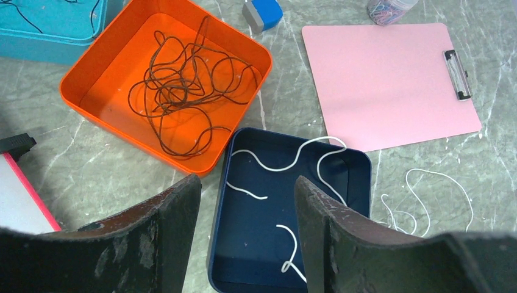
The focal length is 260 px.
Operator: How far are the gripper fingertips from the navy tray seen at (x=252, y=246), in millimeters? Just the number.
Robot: 217
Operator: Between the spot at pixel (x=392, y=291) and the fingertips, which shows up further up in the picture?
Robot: the fingertips
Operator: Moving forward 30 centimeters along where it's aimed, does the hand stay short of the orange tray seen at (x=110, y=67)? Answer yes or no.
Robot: no
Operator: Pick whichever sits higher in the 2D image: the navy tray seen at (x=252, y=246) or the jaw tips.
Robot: the jaw tips
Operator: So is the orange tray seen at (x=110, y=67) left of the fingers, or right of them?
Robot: left
